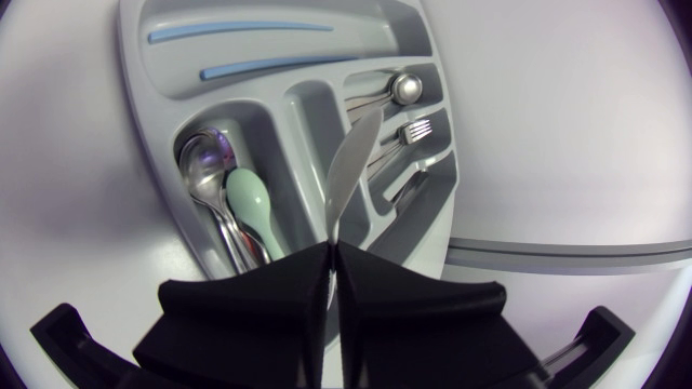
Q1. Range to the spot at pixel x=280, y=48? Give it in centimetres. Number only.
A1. 17

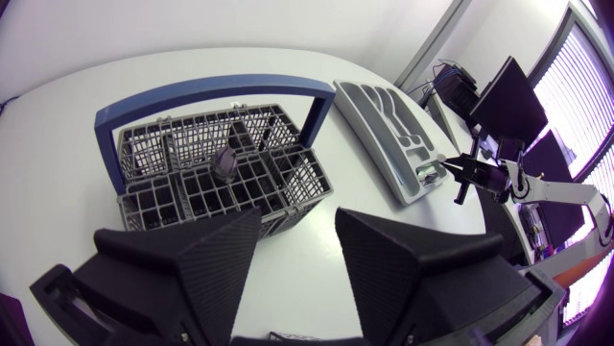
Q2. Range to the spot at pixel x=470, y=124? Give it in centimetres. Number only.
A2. 112

